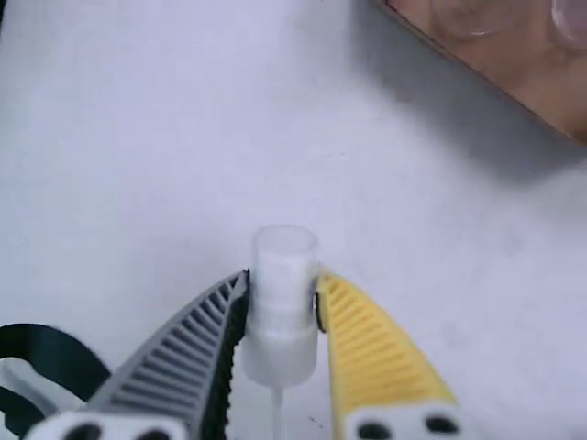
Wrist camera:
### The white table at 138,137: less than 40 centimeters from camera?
Yes

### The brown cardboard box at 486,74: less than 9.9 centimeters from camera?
No

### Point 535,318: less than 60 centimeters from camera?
Yes

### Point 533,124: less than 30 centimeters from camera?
Yes

